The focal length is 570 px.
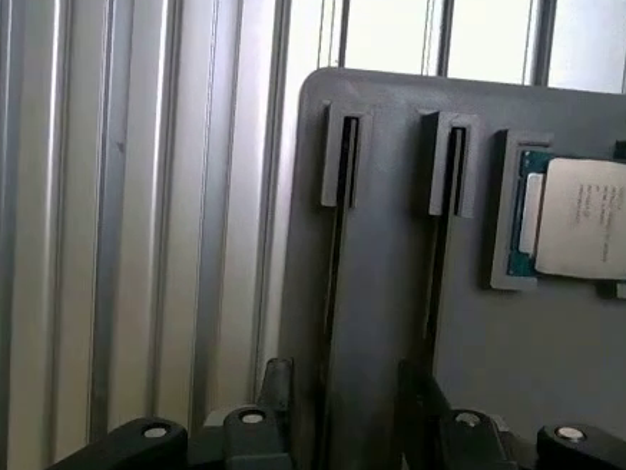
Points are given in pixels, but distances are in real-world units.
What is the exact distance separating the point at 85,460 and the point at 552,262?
169 millimetres

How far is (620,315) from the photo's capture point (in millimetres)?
221

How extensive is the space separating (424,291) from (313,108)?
0.081m

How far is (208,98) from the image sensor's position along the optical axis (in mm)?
213

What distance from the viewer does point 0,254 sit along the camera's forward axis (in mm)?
216

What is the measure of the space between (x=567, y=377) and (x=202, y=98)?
0.178 m

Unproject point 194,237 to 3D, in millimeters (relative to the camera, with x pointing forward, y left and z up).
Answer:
(218, 46, -1)

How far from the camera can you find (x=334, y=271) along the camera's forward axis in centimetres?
21.4

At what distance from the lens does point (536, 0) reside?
0.216 metres

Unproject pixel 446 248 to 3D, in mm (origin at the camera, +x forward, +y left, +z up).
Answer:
(189, -44, -4)

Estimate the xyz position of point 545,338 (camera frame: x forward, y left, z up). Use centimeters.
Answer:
(22.0, -9.0, -4.0)

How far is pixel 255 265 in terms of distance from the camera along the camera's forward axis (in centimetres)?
22.0

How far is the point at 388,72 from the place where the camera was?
20.9 centimetres

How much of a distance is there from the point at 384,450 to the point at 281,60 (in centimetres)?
15.6

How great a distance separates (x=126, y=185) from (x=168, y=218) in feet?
0.066

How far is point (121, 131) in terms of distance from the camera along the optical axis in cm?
21.4

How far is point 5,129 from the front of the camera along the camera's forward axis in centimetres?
21.0
